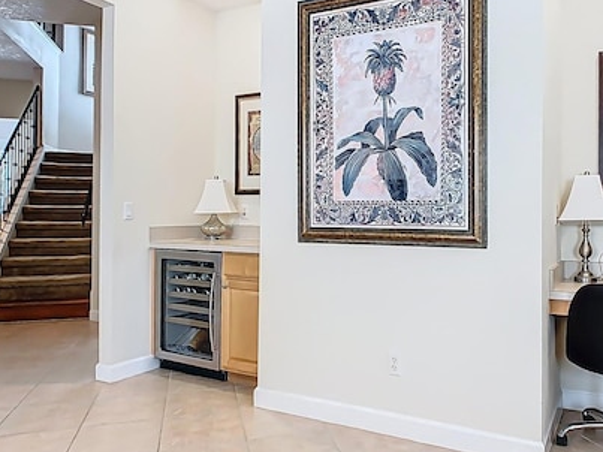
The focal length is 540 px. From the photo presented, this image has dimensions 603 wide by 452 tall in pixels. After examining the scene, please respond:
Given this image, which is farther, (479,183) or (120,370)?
(120,370)

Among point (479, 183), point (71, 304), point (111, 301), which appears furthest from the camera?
point (71, 304)

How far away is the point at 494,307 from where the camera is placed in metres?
2.50

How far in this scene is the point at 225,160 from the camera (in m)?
4.54

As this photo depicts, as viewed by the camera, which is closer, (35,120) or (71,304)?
(71,304)

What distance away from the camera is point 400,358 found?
278cm

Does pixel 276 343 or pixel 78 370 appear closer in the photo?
pixel 276 343

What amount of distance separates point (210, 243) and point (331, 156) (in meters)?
1.38

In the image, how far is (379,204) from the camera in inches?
111

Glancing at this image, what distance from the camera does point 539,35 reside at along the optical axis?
7.76 ft

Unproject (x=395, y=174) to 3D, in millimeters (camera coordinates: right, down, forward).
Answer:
(492, -268, 2762)

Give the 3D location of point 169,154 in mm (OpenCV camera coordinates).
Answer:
(-977, -539, 4225)

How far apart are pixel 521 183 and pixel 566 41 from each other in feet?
4.09

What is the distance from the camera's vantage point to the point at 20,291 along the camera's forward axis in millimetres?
6179

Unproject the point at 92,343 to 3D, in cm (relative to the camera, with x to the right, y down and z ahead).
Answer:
(-178, 101, 494)

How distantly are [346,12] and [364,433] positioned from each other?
2245mm

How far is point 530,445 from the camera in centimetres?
240

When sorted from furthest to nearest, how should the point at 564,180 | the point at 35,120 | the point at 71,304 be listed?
the point at 35,120, the point at 71,304, the point at 564,180

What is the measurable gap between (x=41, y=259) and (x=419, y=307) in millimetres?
5130

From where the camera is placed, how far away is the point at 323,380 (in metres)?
3.05

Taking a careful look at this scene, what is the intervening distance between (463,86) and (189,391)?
2.53 m

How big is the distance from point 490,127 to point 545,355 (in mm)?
1101

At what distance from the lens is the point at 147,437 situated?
2.89m
